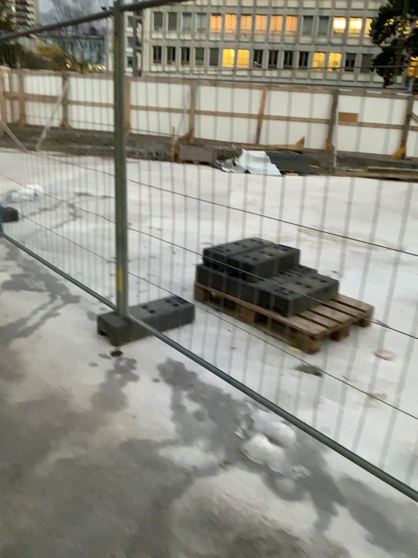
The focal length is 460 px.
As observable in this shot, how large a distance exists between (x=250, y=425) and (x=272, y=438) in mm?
132

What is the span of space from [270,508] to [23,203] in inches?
128

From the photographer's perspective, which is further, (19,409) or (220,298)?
(220,298)

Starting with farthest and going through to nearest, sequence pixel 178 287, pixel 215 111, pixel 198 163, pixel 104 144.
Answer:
pixel 178 287
pixel 104 144
pixel 198 163
pixel 215 111

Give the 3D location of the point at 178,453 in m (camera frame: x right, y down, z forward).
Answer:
(-0.13, 0.81, 2.07)

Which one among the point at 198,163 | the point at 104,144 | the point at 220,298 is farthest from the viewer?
the point at 220,298

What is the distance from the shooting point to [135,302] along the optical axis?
3.45 meters

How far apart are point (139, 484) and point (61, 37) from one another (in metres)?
2.76

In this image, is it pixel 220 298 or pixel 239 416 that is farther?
pixel 220 298

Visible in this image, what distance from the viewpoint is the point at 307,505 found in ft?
5.98

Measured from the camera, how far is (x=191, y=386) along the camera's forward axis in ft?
8.45

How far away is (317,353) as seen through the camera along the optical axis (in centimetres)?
305

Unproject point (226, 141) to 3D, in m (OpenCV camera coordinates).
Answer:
(0.09, -0.61, 2.16)

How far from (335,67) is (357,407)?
5.67 feet

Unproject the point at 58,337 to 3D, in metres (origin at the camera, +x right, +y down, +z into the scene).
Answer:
(-0.98, 0.43, 3.03)

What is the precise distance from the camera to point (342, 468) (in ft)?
6.64

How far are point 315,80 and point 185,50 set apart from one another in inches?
29.8

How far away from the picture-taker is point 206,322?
3.33 metres

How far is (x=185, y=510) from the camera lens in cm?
178

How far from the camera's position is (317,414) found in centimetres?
242

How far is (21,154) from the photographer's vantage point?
12.5ft

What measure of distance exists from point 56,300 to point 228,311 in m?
1.33

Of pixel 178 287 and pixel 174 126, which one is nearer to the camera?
pixel 174 126
